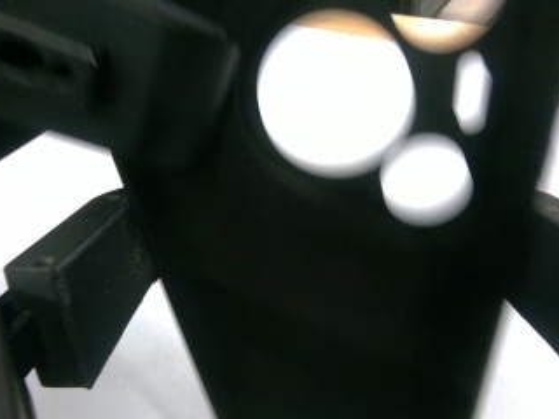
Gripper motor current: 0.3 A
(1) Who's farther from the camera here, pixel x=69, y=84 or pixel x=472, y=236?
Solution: pixel x=472, y=236
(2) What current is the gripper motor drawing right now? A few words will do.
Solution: It's drawing 0.3 A.
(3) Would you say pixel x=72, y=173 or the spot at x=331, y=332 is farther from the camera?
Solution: pixel x=72, y=173
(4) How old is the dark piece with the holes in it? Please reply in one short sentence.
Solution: I can't tell its age from a photo.
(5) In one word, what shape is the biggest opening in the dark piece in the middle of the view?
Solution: Round
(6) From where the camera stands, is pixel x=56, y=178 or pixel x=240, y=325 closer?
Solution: pixel x=240, y=325
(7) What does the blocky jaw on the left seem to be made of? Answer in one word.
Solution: Plastic
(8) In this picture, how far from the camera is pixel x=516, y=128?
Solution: 0.066 m
